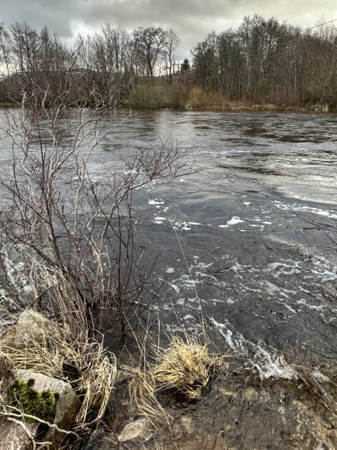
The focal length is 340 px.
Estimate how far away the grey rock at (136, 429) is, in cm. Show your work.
Endpoints: (116, 437), (152, 432)
Real size ≈ 25.4 cm
Size in the image = √((152 - 116)² + (437 - 432)²) = 36 px
Depth = focal length × real size / size in the image = 340 × 25.4 / 36 = 239.9 cm
